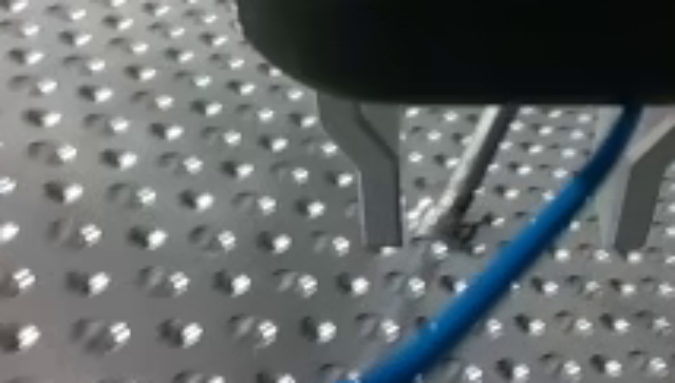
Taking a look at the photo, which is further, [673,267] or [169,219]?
[673,267]

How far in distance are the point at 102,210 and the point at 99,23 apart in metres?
0.09

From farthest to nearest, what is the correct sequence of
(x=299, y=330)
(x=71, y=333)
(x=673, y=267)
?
1. (x=673, y=267)
2. (x=299, y=330)
3. (x=71, y=333)

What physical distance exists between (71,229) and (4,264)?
0.057 ft

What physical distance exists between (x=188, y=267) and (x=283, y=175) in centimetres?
5.1

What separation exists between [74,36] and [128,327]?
115 mm

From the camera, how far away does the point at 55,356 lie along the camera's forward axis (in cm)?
16.7

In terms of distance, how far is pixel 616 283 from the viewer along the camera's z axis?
25.8 centimetres

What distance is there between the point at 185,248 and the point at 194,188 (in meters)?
0.02

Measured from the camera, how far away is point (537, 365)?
0.21m

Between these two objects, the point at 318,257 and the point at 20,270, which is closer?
the point at 20,270

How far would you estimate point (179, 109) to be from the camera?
252mm

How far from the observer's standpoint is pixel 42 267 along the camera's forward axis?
185 mm

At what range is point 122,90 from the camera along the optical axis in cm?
25.0

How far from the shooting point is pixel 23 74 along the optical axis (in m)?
0.24

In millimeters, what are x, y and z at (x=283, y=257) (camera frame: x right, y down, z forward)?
(-12, 15, 213)

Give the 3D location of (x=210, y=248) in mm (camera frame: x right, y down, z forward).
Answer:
(-26, 12, 206)

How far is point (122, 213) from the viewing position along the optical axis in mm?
206

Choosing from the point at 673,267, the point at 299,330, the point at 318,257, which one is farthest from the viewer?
the point at 673,267

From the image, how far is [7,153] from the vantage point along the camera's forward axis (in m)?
0.21

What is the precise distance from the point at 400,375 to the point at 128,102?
102 millimetres

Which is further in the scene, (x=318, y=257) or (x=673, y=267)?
(x=673, y=267)

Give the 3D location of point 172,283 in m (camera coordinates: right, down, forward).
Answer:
(-0.032, 0.018, 0.194)
